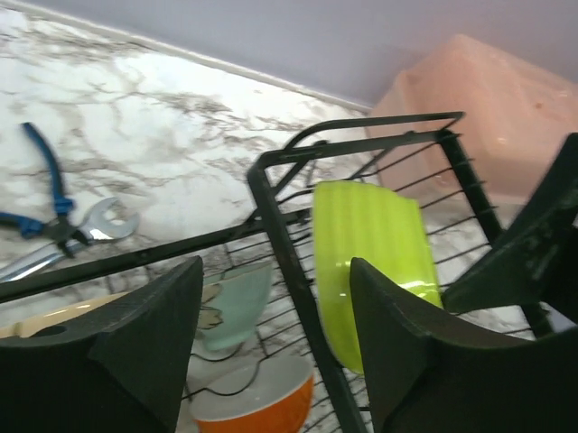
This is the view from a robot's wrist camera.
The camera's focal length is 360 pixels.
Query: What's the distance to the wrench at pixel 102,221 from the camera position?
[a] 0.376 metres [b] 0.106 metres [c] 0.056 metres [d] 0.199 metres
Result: a
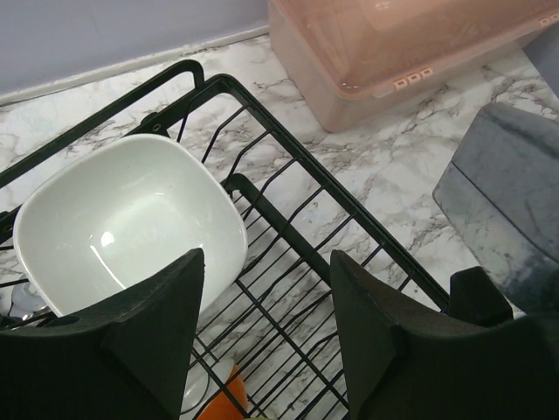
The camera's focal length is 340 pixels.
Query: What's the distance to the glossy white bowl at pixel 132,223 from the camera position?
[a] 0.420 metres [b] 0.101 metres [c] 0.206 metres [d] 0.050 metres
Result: c
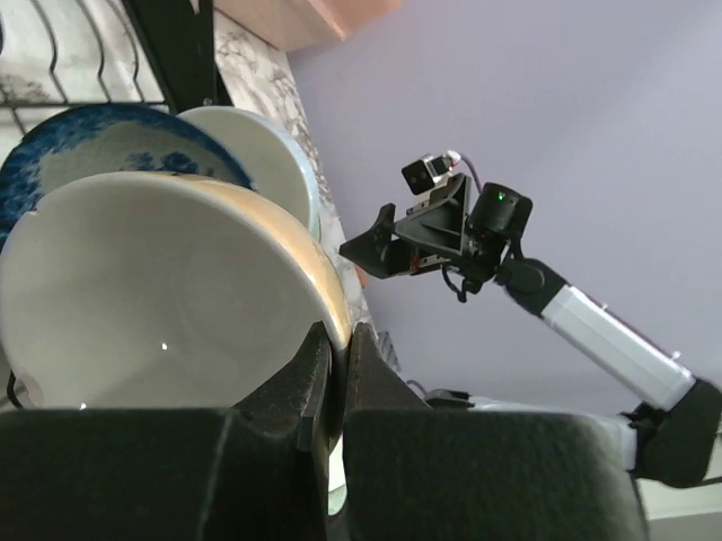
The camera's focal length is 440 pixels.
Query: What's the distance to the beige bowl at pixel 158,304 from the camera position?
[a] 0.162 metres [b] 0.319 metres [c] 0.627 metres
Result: a
